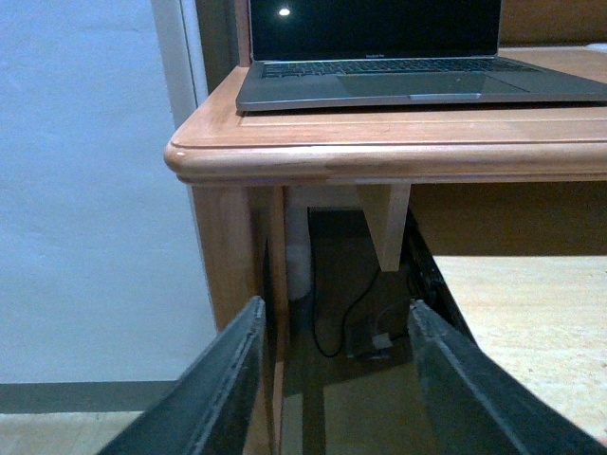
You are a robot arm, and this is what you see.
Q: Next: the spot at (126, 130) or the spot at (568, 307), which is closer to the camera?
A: Between the spot at (126, 130) and the spot at (568, 307), the one more in the foreground is the spot at (568, 307).
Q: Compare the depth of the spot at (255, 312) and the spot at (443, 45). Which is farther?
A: Between the spot at (255, 312) and the spot at (443, 45), the greater distance from the camera belongs to the spot at (443, 45).
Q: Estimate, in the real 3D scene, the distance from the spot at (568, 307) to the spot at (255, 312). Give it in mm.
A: As the crow flies, the spot at (568, 307) to the spot at (255, 312) is 210 millimeters.
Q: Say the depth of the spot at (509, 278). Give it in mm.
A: Seen from the camera, the spot at (509, 278) lies at a depth of 239 millimeters.
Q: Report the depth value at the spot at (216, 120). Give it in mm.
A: The spot at (216, 120) lies at roughly 271 millimeters from the camera.
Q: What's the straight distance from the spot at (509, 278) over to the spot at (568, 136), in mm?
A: From the spot at (509, 278) to the spot at (568, 136) it is 95 millimeters.
